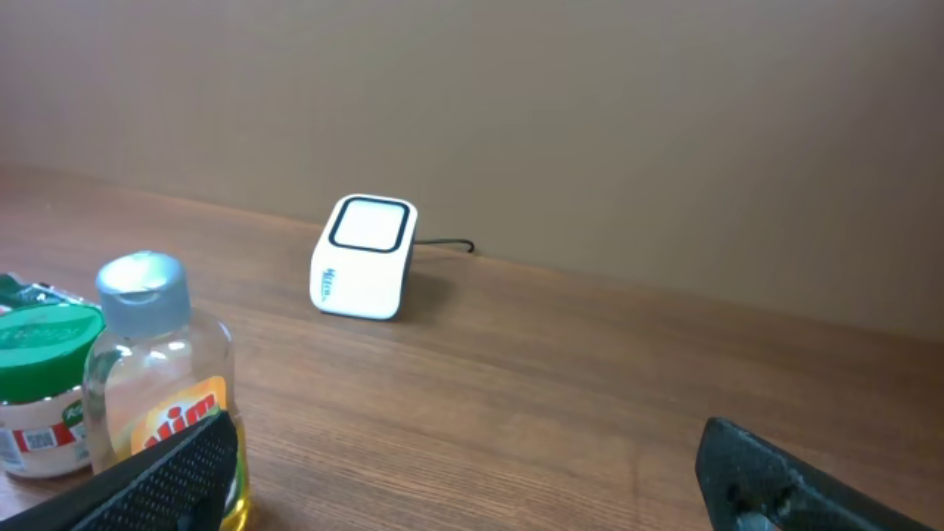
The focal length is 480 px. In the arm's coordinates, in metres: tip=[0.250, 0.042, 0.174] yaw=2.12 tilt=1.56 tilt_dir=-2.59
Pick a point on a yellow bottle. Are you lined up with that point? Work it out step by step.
Yellow bottle: pixel (155, 368)
Where the gripper would land, going straight down: below the picture
Error right in the picture ≈ -0.123 m
Error up in the picture ≈ 0.087 m
Picture right, in the arm's axes = (cos(yaw), sin(yaw)) = (cos(2.12), sin(2.12)) = (-0.522, 0.853)
Picture up, in the arm's axes = (-sin(yaw), cos(yaw)) = (-0.853, -0.522)
Move = error right · picture right + error up · picture up = -0.123 · (-0.522, 0.853) + 0.087 · (-0.853, -0.522) = (-0.010, -0.150) m
Target = tip + move = (0.250, 0.042) + (-0.010, -0.150) = (0.240, -0.108) m
Length of the move = √((-0.010)² + (-0.150)²) = 0.150 m
Lined up (within 0.02 m)? 0.150 ≥ 0.02, so no
